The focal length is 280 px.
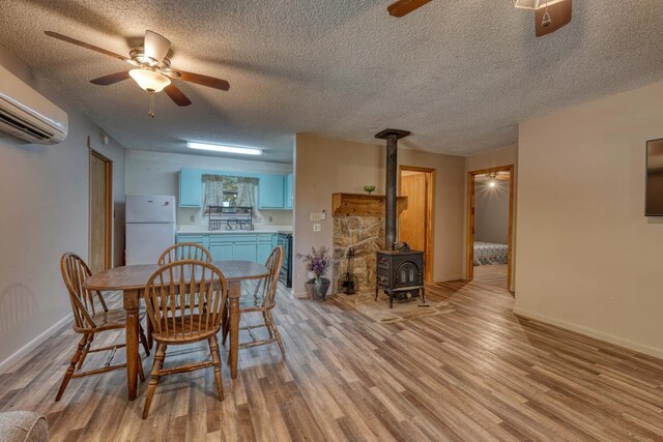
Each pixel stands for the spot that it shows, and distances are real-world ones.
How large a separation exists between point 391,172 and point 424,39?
232cm

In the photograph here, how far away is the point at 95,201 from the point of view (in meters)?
4.10

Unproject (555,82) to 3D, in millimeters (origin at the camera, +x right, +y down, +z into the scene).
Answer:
(1989, -1231, 2471)

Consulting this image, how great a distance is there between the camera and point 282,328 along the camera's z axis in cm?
302

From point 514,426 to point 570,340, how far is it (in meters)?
1.77

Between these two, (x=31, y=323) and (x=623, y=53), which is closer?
(x=623, y=53)

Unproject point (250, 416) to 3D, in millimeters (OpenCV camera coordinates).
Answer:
(-500, 1204, 1714)

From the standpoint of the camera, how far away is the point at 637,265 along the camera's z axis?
2.62m

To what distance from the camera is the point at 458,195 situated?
215 inches

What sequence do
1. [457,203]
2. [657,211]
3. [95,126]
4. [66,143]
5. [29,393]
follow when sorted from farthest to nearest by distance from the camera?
[457,203] > [95,126] > [66,143] > [657,211] > [29,393]

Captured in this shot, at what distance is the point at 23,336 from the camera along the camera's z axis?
2.35 m

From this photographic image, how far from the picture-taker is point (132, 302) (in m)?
1.84

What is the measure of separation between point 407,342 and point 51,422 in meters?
2.63

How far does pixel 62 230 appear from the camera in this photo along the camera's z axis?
9.61 feet

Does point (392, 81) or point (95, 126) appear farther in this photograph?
point (95, 126)

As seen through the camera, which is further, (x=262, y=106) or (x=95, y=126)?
(x=95, y=126)

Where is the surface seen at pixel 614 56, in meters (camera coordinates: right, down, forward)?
(2.11, -1.23, 2.08)

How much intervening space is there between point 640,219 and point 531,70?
1.77m

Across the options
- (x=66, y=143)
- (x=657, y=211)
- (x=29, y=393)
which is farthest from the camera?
(x=66, y=143)

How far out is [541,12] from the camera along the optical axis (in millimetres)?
1345

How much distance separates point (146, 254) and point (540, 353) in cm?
558

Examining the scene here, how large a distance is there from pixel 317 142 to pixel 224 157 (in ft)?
8.29

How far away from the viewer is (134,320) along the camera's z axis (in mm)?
1873
